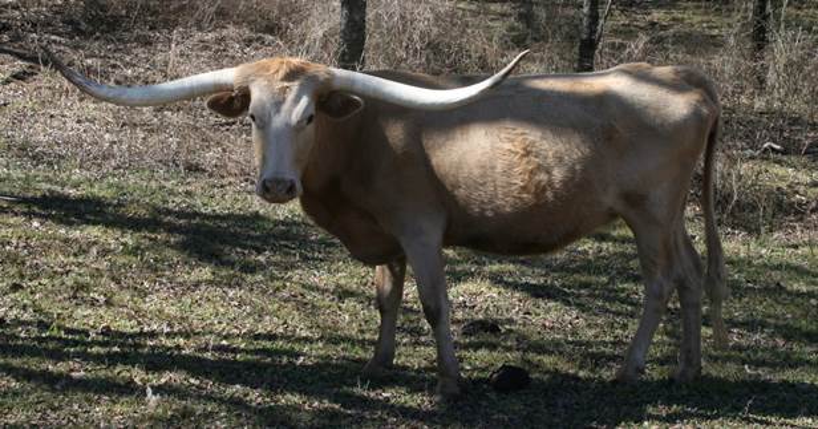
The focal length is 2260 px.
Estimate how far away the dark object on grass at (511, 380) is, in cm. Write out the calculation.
Opposite edges: (487, 379), (530, 379)
Actual size: about 23.7 cm
Apparent size = 530 - 487 = 43 px
Depth = focal length * actual size / apparent size = 2260 * 23.7 / 43 = 1245.6 cm
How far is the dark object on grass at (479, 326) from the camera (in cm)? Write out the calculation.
Opposite edges: (460, 329), (501, 326)
Actual size: about 26.0 cm
Apparent size = sqrt((501 - 460)^2 + (329 - 326)^2) = 41 px
Depth = focal length * actual size / apparent size = 2260 * 26.0 / 41 = 1433.2 cm
